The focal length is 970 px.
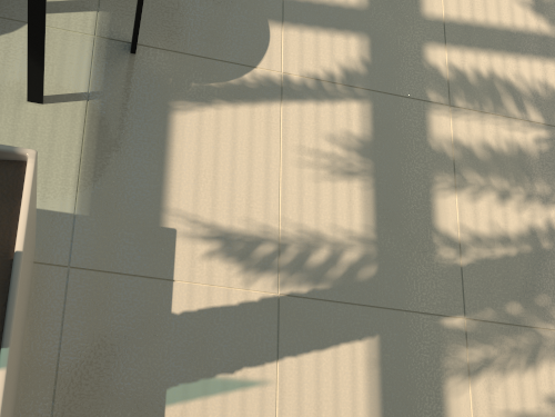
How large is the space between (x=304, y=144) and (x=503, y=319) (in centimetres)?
116

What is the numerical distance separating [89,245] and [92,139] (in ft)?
1.62

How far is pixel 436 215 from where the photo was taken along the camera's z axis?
435 cm

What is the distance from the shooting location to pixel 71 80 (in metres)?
4.25

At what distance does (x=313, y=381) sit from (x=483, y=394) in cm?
73

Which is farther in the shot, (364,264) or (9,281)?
(364,264)

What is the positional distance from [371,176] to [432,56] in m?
0.83

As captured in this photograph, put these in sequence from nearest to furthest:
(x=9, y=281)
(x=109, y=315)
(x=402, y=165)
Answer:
(x=9, y=281) < (x=109, y=315) < (x=402, y=165)

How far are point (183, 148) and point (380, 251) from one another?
933 millimetres

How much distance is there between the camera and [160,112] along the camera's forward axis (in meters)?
4.28

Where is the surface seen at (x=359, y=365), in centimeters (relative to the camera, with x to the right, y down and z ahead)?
(33, 63, 385)

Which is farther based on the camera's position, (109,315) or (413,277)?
(413,277)

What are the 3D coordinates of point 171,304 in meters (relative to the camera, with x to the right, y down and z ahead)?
(-0.41, 0.37, 3.80)

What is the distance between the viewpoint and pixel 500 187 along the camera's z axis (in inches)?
178

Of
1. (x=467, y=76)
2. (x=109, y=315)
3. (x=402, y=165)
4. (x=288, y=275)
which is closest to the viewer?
(x=109, y=315)

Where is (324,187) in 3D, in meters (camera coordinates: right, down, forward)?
(0.21, -0.09, 4.28)

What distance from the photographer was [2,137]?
13.2 feet

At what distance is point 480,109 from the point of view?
4748mm

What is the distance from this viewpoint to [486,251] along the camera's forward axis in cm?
431

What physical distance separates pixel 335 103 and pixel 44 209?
4.65 ft

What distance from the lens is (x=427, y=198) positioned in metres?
4.39

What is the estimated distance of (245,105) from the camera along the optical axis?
14.5ft

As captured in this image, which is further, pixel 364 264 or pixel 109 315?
pixel 364 264
